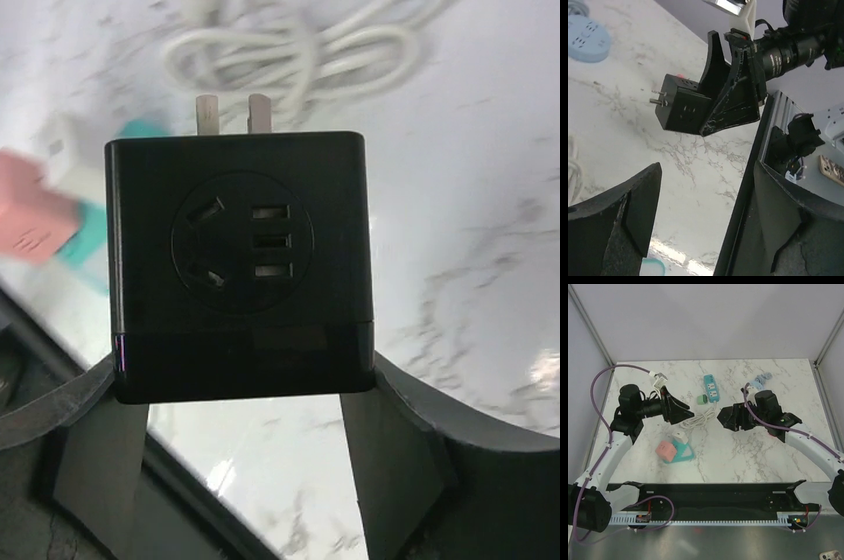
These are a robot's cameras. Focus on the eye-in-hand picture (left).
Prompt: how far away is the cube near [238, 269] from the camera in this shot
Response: 10.1 cm.

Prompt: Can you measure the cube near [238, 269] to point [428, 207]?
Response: 20.7 cm.

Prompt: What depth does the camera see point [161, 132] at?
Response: 36.8 cm.

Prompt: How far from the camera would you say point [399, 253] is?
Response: 28.6 cm.

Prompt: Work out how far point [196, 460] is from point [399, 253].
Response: 22.3 cm.

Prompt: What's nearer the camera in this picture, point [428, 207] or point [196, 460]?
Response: Point [428, 207].

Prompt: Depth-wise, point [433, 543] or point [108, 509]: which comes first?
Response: Point [433, 543].

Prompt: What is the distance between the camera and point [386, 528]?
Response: 9.9 cm.

